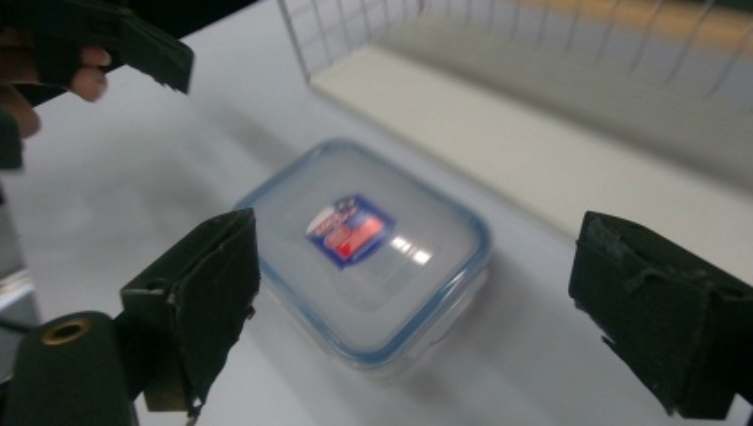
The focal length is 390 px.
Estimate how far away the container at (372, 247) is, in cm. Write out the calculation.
True span ≈ 8.9 cm
Edges: (295, 315), (425, 186)
Span in the image = √((425 − 295)² + (315 − 186)²) = 183 px
Distance = focal length × true span / span in the image = 390 × 8.9 / 183 = 19.0 cm
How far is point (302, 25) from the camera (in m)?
0.450
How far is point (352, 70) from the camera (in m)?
0.349
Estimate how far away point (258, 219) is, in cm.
20.5
